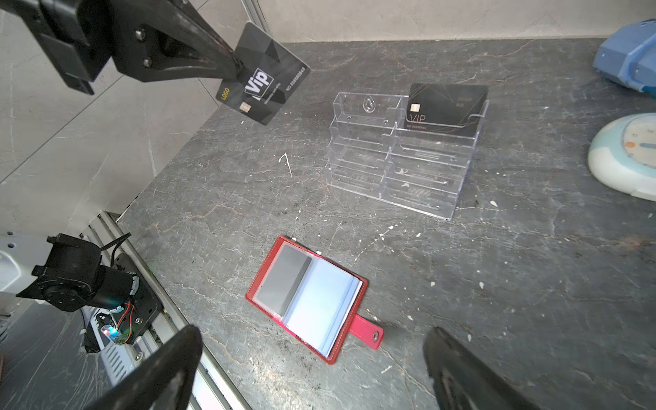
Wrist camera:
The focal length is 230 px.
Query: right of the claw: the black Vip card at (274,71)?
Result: No
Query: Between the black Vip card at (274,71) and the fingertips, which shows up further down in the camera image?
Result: The fingertips
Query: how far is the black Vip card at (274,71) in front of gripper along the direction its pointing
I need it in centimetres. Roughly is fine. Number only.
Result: 15
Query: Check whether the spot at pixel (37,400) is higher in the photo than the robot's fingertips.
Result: No
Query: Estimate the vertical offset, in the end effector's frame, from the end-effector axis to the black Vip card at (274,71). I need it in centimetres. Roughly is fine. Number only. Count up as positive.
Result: 9
